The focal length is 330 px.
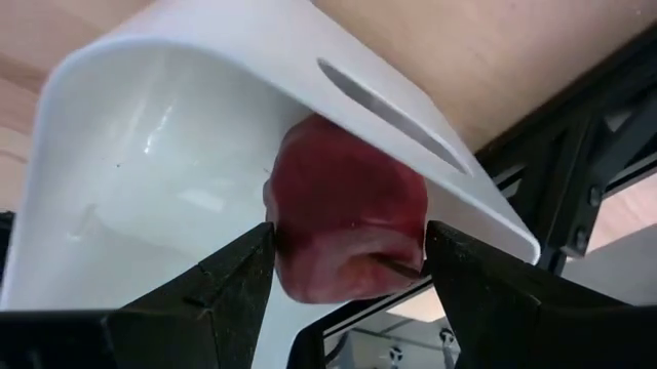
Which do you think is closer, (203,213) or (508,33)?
(508,33)

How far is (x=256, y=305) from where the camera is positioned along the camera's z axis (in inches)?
3.24

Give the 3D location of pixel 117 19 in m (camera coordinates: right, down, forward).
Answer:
(-0.087, -0.068, 0.137)

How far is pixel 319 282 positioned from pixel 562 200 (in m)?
0.12

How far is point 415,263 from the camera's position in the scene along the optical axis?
0.355 ft

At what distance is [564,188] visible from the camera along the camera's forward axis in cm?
14.6

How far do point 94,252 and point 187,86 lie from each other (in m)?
0.11

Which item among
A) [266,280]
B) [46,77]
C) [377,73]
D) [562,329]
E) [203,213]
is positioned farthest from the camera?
[203,213]

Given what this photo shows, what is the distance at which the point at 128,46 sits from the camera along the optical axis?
6.6cm

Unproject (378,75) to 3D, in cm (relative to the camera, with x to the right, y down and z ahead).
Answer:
(1.9, -4.3, 13.1)

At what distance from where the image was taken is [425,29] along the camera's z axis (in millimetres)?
141

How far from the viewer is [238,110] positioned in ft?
0.53

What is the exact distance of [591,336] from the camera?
0.05m

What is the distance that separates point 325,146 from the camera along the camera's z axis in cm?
10.9

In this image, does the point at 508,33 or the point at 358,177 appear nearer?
the point at 358,177

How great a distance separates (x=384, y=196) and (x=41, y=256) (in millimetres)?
151

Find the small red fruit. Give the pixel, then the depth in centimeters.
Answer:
[349, 209], 10.2 centimeters

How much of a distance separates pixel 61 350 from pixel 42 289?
163 mm
